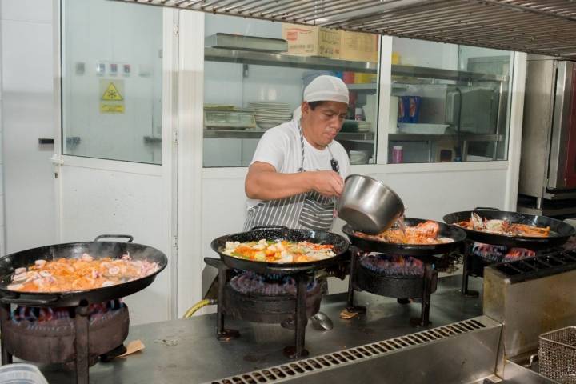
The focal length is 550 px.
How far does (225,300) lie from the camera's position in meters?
1.66

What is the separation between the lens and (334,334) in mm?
1735

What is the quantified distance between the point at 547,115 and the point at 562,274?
263 cm

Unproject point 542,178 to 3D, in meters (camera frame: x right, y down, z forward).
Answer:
(1.95, -0.11, 4.21)

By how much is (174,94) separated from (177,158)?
0.36m

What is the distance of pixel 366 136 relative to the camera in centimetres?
389

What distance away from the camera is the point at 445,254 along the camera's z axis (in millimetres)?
1911

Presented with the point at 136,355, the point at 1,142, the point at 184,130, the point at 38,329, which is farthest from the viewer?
the point at 1,142

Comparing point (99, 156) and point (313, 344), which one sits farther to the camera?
point (99, 156)

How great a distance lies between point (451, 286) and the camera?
2309mm

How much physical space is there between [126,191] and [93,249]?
1.69m

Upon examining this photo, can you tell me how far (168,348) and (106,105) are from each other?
235 cm

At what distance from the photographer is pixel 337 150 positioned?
105 inches

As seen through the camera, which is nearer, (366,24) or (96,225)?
(366,24)

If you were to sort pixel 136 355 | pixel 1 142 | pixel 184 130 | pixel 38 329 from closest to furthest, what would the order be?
pixel 38 329, pixel 136 355, pixel 184 130, pixel 1 142

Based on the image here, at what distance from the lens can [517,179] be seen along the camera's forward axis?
4.37m

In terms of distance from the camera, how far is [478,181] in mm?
4285

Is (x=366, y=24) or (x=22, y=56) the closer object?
(x=366, y=24)

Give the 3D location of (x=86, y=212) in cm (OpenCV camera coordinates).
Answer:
(-133, 13, 364)

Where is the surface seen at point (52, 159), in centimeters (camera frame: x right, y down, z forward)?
(-160, -22, 375)

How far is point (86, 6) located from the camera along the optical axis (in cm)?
359

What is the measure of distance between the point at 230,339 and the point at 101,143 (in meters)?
2.27

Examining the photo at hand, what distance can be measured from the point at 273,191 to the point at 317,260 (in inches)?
27.8
